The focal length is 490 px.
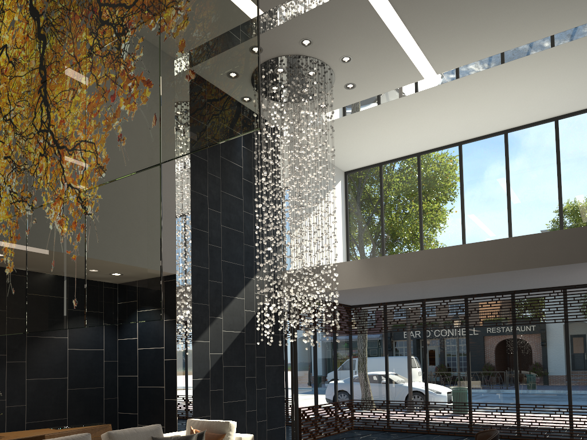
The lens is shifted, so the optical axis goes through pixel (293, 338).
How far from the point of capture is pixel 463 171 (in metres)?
10.00

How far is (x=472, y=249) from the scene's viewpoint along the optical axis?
758 centimetres

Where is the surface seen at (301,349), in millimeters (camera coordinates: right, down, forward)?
(162, 204, 9605)

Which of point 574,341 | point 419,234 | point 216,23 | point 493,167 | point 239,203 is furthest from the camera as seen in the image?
point 419,234

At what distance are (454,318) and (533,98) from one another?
13.4ft

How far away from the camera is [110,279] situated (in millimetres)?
1921

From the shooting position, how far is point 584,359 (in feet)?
28.6

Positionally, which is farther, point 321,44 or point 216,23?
point 321,44

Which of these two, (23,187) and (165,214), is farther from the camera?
(165,214)

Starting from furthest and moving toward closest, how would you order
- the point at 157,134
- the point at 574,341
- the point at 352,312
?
1. the point at 352,312
2. the point at 574,341
3. the point at 157,134

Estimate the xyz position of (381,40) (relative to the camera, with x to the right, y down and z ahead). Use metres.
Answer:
(1.22, -4.12, 6.84)

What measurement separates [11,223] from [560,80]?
865 cm

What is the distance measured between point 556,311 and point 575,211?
181cm

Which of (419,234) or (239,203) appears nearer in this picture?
(239,203)

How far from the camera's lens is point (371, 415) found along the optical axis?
10854 millimetres

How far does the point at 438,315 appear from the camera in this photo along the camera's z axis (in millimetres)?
10186

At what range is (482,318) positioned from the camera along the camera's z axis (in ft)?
31.6

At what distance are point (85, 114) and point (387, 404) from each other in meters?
9.43

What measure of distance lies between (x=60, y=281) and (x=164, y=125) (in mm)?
817

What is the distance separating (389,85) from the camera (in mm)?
7941

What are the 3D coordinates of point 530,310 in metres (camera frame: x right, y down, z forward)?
(4.42, -0.52, 9.22)

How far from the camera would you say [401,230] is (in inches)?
421

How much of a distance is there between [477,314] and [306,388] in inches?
145
